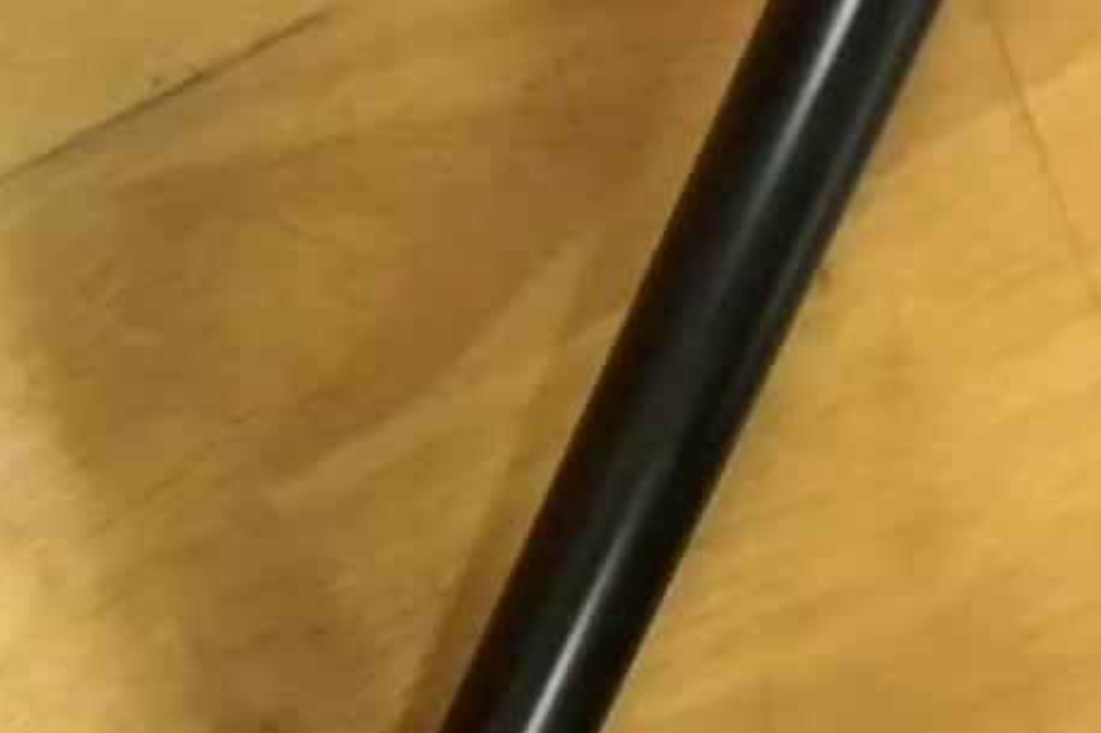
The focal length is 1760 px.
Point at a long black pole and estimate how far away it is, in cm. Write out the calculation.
Pixel: (686, 383)
Edges: (598, 385), (733, 447)
Size in the image = √((733 − 598)² + (447 − 385)²) = 149 px
Real size ≈ 2.7 cm
Depth = focal length × real size / size in the image = 1760 × 2.7 / 149 = 31.9 cm
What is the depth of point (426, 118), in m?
0.338
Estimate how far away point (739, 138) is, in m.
0.306
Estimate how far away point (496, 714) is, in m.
0.327
